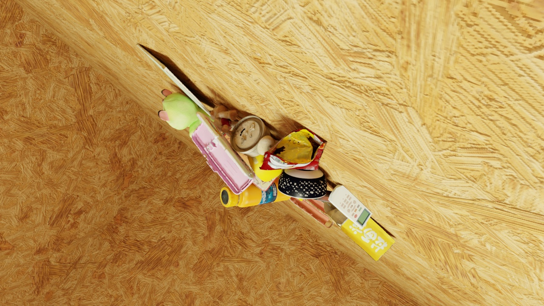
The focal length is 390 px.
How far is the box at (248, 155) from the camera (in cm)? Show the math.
Edges: (224, 119), (266, 189)
Real size ≈ 23.4 cm
Size in pixels = √((266 - 224)² + (189 - 119)²) = 82 px
Depth = focal length × real size / size in pixels = 390 × 23.4 / 82 = 111.3 cm
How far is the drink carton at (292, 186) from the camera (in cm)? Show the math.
Edges: (278, 184), (302, 197)
Real size ≈ 9.4 cm
Size in pixels = √((302 - 278)² + (197 - 184)²) = 27 px
Depth = focal length × real size / size in pixels = 390 × 9.4 / 27 = 135.8 cm
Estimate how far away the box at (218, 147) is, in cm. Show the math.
Edges: (196, 115), (252, 182)
Real size ≈ 21.1 cm
Size in pixels = √((252 - 196)² + (182 - 115)²) = 87 px
Depth = focal length × real size / size in pixels = 390 × 21.1 / 87 = 94.6 cm
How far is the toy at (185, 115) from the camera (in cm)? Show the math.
Edges: (162, 91), (201, 122)
Real size ≈ 15.9 cm
Size in pixels = √((201 - 162)² + (122 - 91)²) = 50 px
Depth = focal length × real size / size in pixels = 390 × 15.9 / 50 = 124.0 cm
